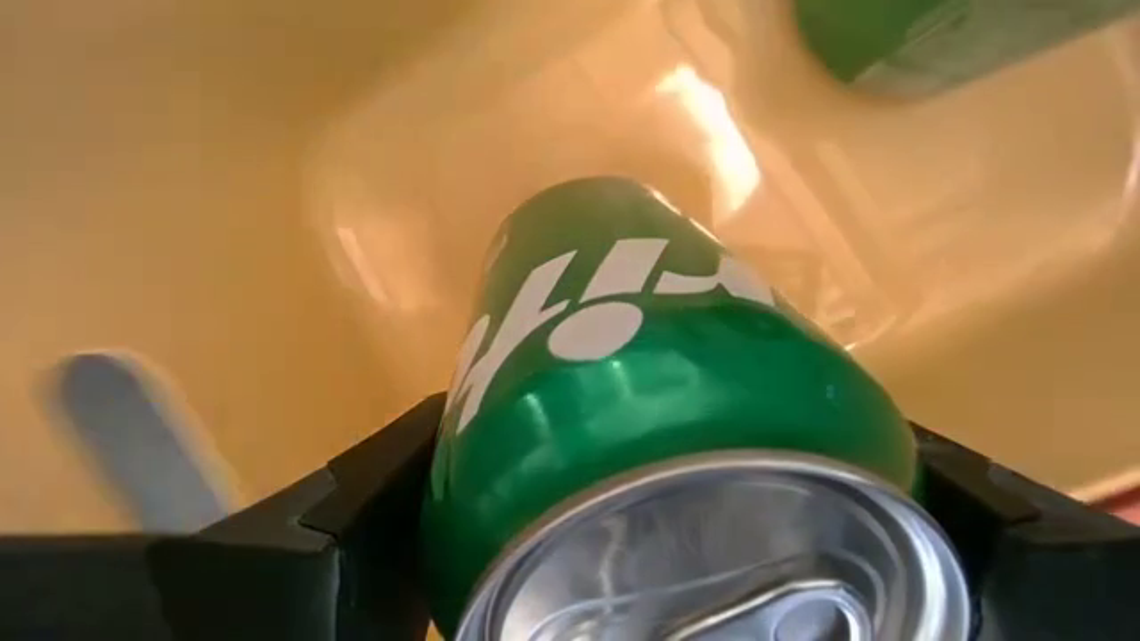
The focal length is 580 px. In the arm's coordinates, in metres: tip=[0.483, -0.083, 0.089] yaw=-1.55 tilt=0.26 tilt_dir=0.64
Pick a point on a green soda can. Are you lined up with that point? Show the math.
Green soda can: at (674, 465)
Going straight down, the gripper lands at: (635, 421)
Gap right in the image: about 0.006 m
Gap up in the image: about 0.009 m (measured parallel to the ground, though from here the point appears below the landing spot)
Image right, in the arm's axes = (cos(yaw), sin(yaw)) = (cos(-1.55), sin(-1.55)) = (0.021, -1.000)
Image up, in the arm's axes = (-sin(yaw), cos(yaw)) = (1.000, 0.021)
Move = gap right * image right + gap up * image up = 0.006 * (0.021, -1.000) + 0.009 * (1.000, 0.021) = (0.009, -0.006) m
Target = tip + move = (0.483, -0.083) + (0.009, -0.006) = (0.492, -0.089) m
Distance to move = sqrt(0.009^2 + (-0.006)^2) = 0.011 m
Lined up (within 0.02 m)? 0.011 < 0.02, so yes
